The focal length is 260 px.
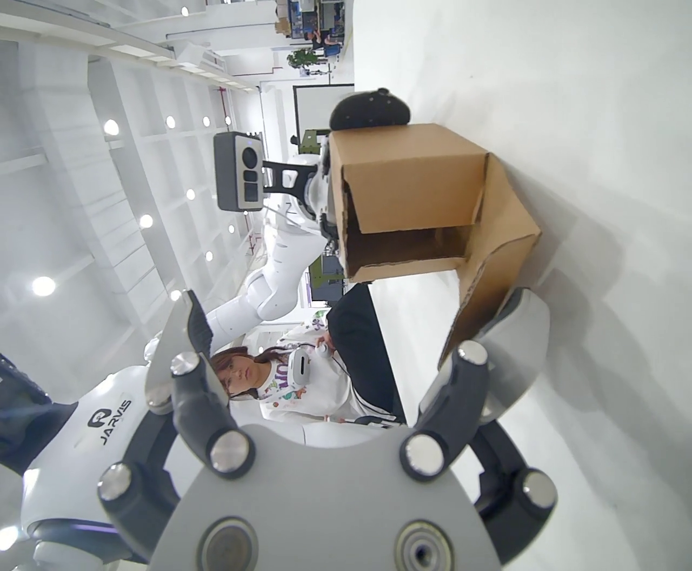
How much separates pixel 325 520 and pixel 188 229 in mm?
6182

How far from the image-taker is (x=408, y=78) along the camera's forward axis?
24.0 cm

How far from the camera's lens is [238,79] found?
5701 mm

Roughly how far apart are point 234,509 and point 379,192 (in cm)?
13.2

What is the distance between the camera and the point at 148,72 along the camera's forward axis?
13.663ft

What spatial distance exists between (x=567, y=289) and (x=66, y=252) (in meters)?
5.41

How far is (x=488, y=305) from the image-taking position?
0.10m

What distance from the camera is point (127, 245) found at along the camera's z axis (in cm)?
421.9

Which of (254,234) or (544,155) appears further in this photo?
(254,234)

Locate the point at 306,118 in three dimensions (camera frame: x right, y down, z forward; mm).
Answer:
(-214, -875, 1493)

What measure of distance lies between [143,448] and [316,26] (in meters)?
5.60

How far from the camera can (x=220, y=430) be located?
59 mm

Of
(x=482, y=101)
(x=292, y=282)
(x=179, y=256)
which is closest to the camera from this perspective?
(x=482, y=101)

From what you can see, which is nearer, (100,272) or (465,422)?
(465,422)

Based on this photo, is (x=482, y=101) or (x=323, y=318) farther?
(x=323, y=318)

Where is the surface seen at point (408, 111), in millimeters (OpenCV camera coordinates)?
(47, -113, 184)

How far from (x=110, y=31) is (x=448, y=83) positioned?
5.24 meters

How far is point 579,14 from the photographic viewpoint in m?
0.07

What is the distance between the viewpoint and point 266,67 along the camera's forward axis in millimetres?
5503

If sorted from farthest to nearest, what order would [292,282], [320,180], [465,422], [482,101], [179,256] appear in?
[179,256] → [292,282] → [320,180] → [482,101] → [465,422]

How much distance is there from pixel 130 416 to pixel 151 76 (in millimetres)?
6045

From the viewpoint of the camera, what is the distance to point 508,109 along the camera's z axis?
11.5 centimetres

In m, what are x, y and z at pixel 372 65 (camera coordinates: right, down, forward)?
(0.044, -0.307, 0.380)
